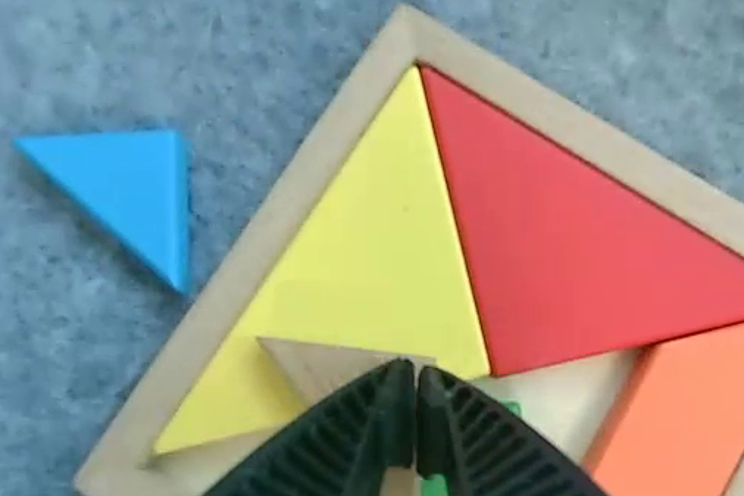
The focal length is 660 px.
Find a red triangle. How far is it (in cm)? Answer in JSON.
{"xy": [585, 240], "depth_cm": 13.9}
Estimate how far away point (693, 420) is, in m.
0.135
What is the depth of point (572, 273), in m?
0.138
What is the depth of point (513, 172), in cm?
14.1
